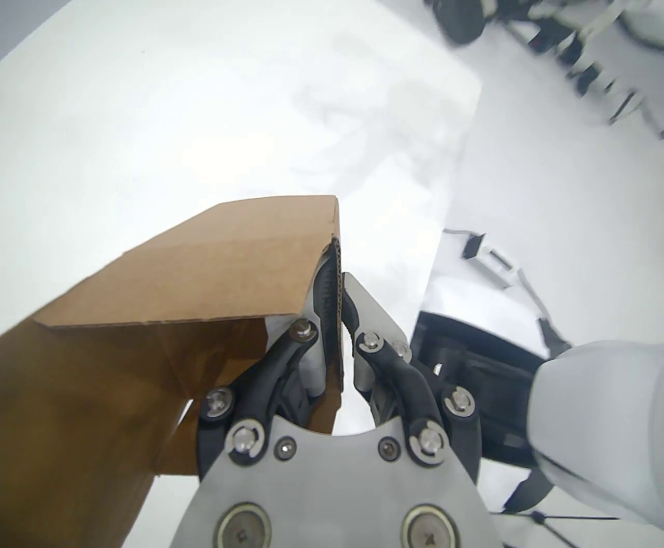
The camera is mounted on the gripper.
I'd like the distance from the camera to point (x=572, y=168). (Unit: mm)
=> About 1653 millimetres from the camera.
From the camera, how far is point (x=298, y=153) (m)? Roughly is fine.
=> 0.32 metres, roughly.
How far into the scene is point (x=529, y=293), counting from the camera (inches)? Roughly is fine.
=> 50 inches from the camera.
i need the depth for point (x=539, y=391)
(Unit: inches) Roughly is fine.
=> About 15 inches from the camera.
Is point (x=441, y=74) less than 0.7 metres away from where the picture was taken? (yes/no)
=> yes
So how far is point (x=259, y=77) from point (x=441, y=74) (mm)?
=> My estimate is 329 millimetres.
